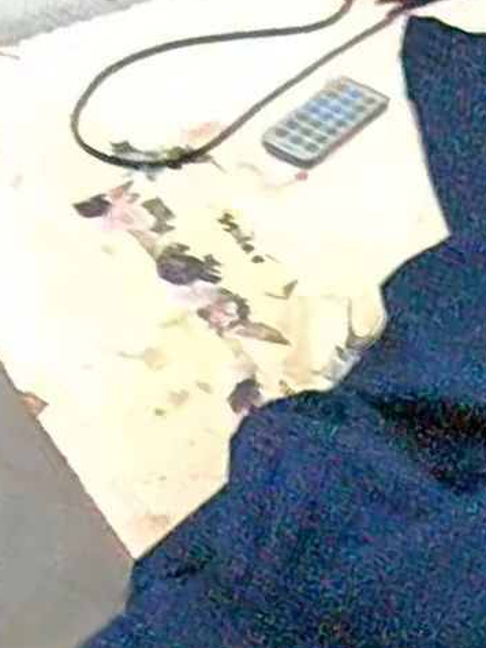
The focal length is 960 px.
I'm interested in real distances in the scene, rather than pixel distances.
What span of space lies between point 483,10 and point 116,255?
1.054 ft

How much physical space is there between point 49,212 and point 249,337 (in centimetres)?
15.0

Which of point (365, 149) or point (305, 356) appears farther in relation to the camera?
point (365, 149)

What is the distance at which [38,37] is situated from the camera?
0.681 meters

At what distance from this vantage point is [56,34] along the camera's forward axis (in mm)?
687

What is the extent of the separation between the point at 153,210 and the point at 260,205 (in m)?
0.061

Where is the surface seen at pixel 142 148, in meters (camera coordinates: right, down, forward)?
(-0.058, -0.103, 0.629)

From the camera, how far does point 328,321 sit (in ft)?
1.711

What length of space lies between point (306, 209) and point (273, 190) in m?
0.024

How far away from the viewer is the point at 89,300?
54.6 cm

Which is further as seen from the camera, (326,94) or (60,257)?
(326,94)

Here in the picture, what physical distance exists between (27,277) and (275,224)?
139 mm

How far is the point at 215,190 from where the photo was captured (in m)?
0.593

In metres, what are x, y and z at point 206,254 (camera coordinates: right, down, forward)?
(-0.018, -0.037, 0.560)

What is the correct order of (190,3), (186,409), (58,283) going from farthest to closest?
1. (190,3)
2. (58,283)
3. (186,409)

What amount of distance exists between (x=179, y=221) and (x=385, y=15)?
0.761 ft

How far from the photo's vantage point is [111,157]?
0.621 meters

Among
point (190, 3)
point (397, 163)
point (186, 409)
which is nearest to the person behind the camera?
point (186, 409)

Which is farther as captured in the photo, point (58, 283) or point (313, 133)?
point (313, 133)

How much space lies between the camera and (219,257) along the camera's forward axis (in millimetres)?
558

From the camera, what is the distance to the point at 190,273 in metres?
0.549

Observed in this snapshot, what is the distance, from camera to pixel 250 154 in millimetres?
610

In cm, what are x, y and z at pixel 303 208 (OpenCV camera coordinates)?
(3.7, -6.5, 58.2)
